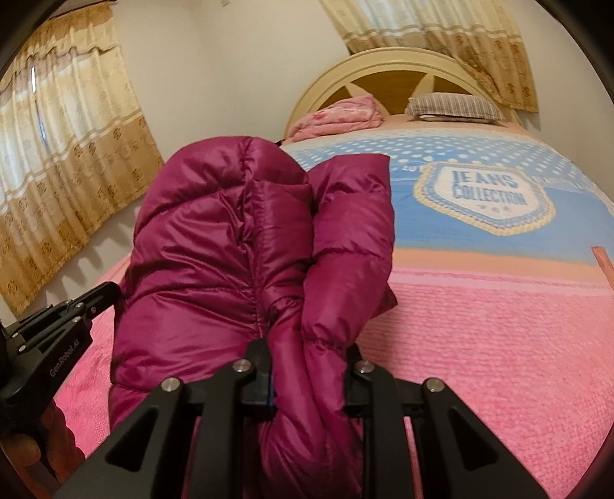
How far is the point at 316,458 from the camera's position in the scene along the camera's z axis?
0.191 feet

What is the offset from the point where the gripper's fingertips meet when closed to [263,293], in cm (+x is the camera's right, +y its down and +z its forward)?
(-1.8, -2.2, -1.9)

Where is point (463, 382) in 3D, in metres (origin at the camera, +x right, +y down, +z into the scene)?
(0.134, 0.098, 0.139)

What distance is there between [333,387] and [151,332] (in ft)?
0.330

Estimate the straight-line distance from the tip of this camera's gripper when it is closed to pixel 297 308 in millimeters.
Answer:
33

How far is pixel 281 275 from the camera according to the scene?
0.111 meters

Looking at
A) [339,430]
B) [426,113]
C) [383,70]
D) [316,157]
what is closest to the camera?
[339,430]

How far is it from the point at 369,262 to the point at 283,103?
81.80 inches

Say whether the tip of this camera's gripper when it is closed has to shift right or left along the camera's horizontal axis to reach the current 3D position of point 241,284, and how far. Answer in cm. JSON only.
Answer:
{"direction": "left", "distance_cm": 3.3}

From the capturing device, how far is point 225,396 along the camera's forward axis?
60 millimetres

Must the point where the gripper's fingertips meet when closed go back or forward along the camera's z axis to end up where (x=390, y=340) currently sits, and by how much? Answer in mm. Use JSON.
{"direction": "forward", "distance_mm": 70}

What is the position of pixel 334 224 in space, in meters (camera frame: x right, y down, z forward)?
(0.018, -0.019, 0.118)

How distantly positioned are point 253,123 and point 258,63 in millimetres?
613

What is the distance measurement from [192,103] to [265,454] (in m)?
2.213

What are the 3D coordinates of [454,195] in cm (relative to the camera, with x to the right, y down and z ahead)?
(28.8, -12.5, 35.9)

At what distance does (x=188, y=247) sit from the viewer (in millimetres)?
127

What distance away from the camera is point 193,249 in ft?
0.415

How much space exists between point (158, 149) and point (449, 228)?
1.829 m

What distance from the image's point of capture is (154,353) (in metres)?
0.101

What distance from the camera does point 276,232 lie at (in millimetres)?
119

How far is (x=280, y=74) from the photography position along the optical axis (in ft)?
4.915

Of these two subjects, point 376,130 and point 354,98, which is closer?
point 376,130

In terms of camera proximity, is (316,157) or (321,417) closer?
(321,417)

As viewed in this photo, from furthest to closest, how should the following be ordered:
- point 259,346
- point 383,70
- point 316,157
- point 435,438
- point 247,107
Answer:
point 247,107 → point 383,70 → point 316,157 → point 259,346 → point 435,438

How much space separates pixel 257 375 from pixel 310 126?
1459 mm

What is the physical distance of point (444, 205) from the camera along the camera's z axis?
0.346 metres

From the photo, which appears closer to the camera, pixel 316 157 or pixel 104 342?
pixel 104 342
